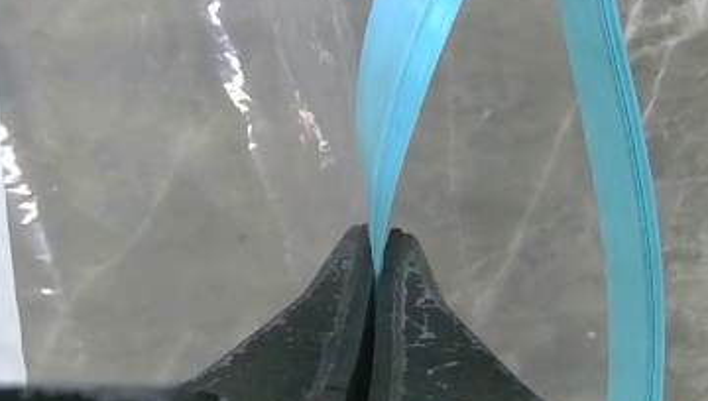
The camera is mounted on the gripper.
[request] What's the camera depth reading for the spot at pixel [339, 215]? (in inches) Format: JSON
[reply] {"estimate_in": 13.2}
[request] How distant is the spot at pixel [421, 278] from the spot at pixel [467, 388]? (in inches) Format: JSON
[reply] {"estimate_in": 1.5}
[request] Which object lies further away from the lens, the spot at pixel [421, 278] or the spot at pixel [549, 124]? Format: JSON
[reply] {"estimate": "spot at pixel [549, 124]"}
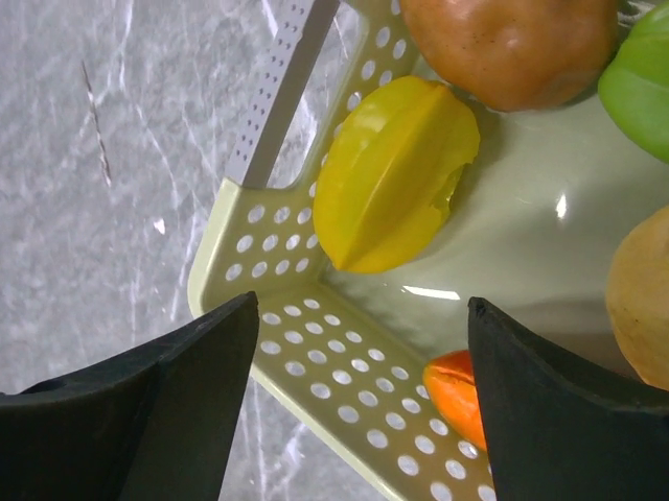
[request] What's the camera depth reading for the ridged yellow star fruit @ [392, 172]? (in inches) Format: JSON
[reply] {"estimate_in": 7.0}
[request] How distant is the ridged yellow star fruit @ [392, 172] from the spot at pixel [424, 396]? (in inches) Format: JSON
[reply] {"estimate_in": 4.1}
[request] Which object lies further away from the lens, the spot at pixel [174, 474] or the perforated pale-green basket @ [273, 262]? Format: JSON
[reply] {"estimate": "perforated pale-green basket @ [273, 262]"}
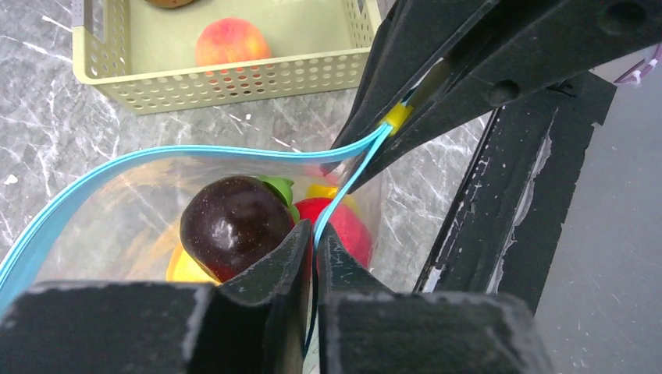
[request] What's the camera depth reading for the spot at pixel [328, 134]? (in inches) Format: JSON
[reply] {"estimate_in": 15.6}
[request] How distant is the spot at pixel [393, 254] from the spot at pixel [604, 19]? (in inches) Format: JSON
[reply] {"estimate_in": 12.1}
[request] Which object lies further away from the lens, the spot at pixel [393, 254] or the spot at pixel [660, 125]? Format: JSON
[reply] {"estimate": "spot at pixel [660, 125]"}
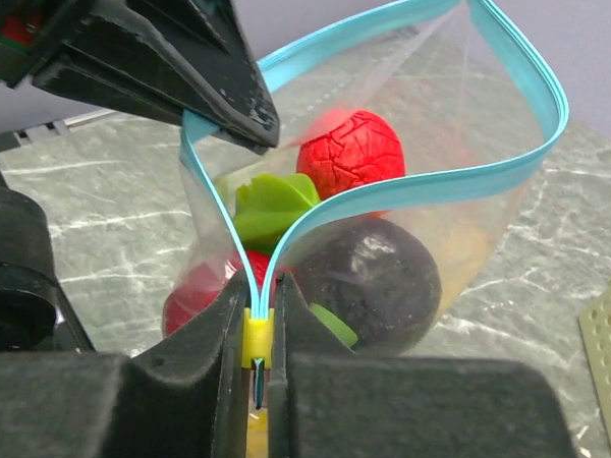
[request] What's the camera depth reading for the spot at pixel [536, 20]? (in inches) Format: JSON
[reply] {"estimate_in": 26.0}
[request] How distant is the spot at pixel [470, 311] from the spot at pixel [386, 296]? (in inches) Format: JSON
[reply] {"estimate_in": 9.8}
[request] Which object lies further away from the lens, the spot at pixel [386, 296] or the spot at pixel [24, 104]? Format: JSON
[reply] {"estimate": "spot at pixel [24, 104]"}
